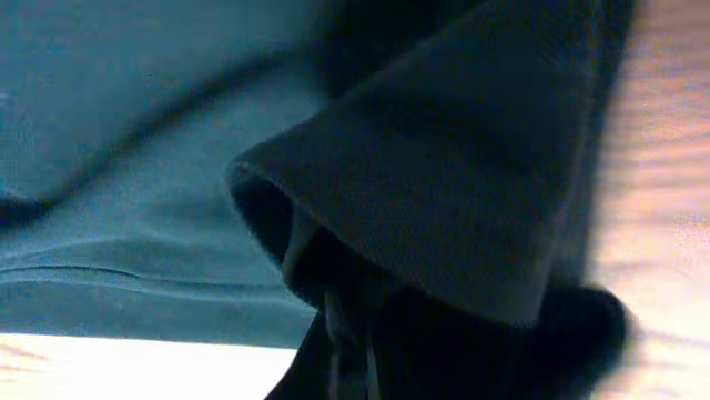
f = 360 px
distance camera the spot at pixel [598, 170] 4.6 inches.
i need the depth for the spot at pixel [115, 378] 8.8 inches.
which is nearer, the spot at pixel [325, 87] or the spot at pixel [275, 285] The spot at pixel [325, 87].
